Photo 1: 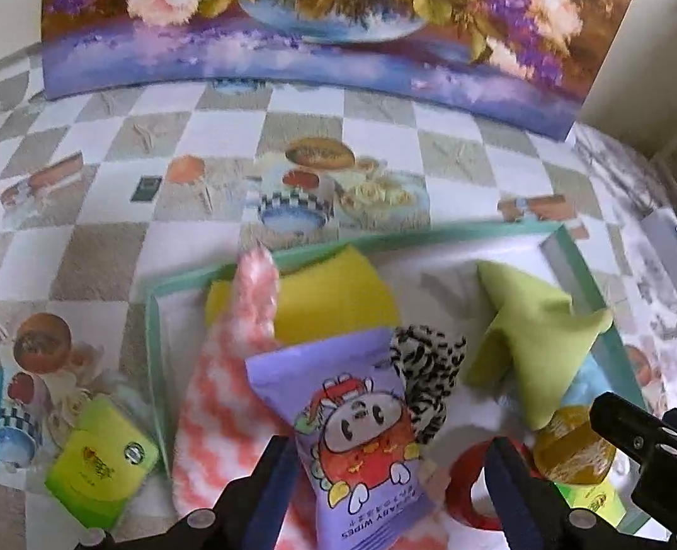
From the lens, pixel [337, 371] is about fourteen centimetres away.
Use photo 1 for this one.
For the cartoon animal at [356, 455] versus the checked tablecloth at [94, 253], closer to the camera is the cartoon animal.
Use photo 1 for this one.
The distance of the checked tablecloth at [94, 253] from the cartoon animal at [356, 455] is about twenty-two centimetres.
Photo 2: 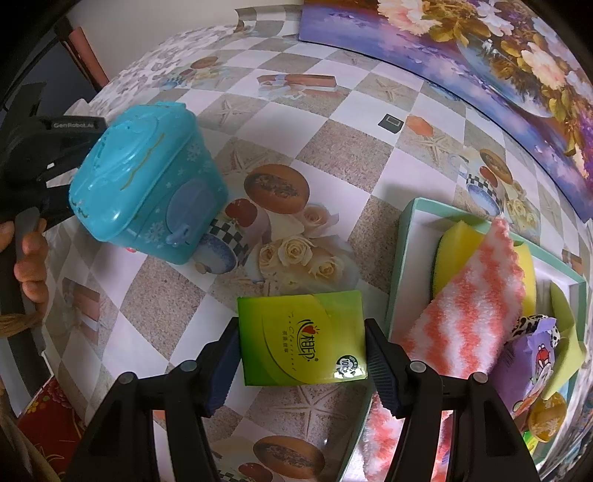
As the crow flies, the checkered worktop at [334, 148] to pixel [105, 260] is twenty-three centimetres.
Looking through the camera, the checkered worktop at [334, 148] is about seventeen centimetres away.
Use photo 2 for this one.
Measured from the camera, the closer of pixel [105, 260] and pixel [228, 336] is pixel [228, 336].
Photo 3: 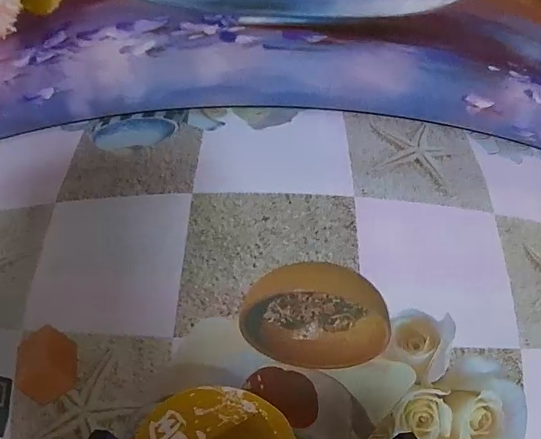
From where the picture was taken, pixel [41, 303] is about fourteen centimetres away.
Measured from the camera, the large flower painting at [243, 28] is sixteen centimetres away.
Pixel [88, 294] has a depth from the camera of fourteen centimetres.
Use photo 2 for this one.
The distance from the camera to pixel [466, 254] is eleven centimetres.
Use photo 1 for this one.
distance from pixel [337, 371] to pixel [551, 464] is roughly fourteen centimetres
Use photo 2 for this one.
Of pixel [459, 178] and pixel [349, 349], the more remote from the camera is pixel [459, 178].
